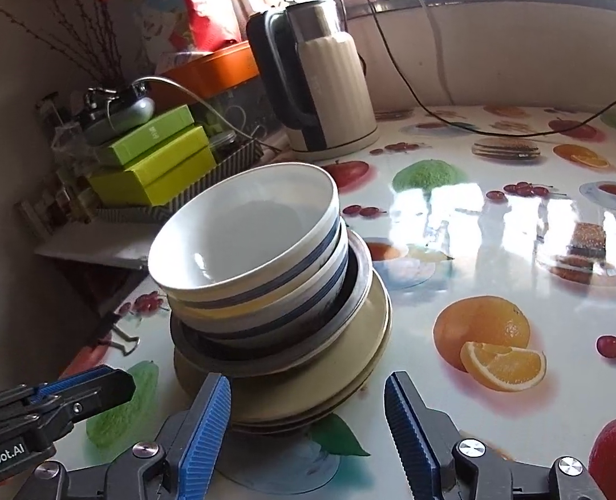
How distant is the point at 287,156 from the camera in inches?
22.60

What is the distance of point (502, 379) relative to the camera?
0.169 metres

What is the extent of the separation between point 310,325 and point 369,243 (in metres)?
0.156

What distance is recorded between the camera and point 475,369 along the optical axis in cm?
18.1

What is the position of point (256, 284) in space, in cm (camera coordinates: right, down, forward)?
(-2.2, 1.5, 14.8)

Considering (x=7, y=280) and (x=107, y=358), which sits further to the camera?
(x=7, y=280)

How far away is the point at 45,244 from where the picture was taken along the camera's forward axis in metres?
0.786

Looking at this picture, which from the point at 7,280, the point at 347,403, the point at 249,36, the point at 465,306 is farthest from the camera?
the point at 7,280

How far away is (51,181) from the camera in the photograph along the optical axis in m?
0.830

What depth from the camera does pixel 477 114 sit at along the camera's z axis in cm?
51.7

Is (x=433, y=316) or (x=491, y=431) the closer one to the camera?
(x=491, y=431)

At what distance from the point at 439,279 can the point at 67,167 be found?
924 mm

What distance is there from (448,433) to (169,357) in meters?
0.253

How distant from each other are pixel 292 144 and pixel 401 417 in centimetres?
49.5

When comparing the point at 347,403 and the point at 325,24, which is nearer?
the point at 347,403

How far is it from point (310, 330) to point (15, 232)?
105.0 centimetres

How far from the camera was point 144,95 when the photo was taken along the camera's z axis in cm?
52.8

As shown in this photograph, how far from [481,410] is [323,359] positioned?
0.311ft

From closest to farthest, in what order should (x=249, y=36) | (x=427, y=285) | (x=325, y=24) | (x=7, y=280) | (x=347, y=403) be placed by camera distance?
(x=347, y=403) → (x=427, y=285) → (x=249, y=36) → (x=325, y=24) → (x=7, y=280)

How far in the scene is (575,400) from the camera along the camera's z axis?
13.9 centimetres

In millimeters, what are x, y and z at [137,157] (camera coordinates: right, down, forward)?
(-273, -156, 505)

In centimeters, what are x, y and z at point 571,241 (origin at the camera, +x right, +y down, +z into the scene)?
(21.9, -1.4, 23.3)

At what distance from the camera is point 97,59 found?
2.357 ft
